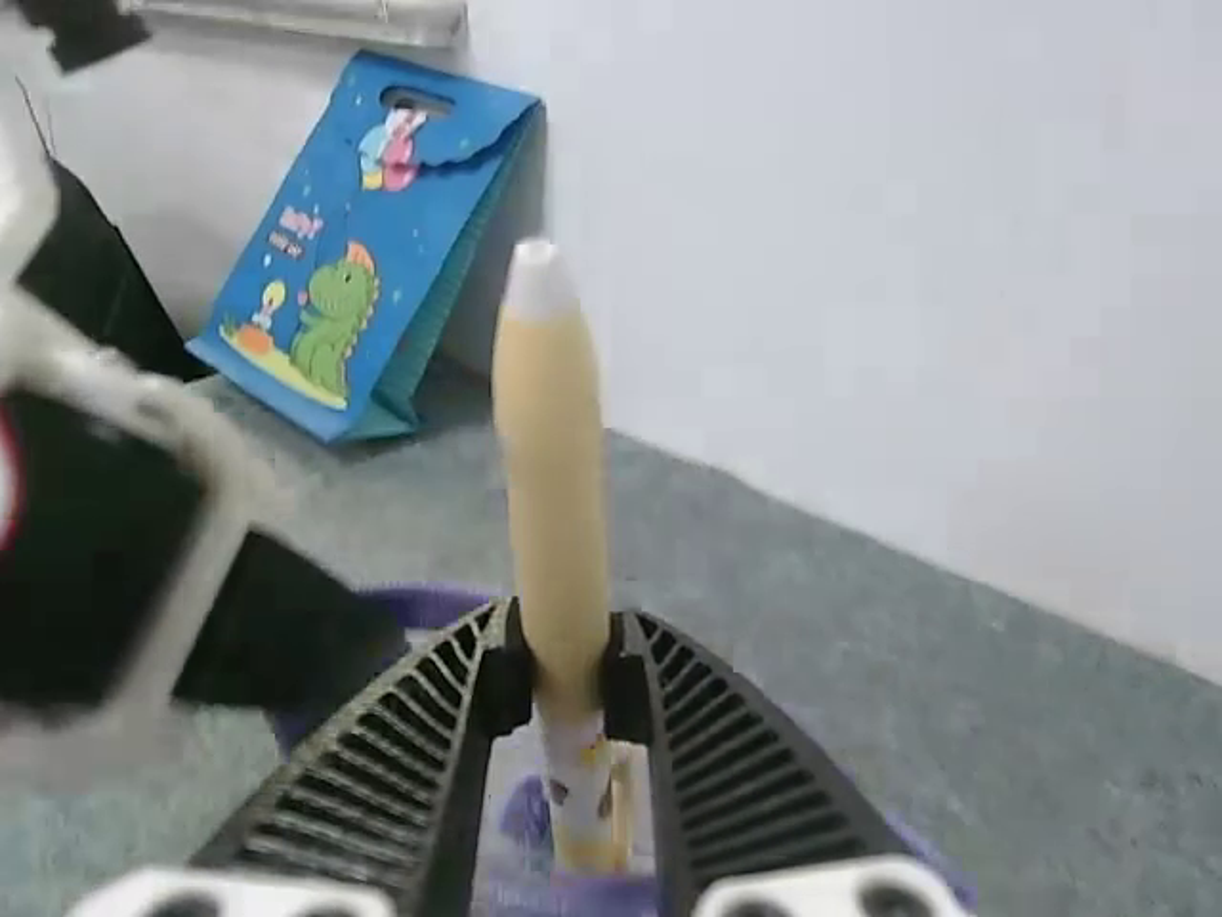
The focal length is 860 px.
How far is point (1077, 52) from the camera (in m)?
0.374
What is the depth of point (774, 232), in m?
0.496
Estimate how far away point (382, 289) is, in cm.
58.2
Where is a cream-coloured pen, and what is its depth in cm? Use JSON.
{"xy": [548, 461], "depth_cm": 10.1}
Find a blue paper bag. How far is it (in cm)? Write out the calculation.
Pixel: (371, 251)
Edges: (285, 417), (474, 78)
Span in the image = √((474 − 285)² + (417 − 78)²) = 388 px
True span ≈ 26.5 cm
Depth = focal length × true span ÷ span in the image = 860 × 26.5 ÷ 388 = 58.7 cm
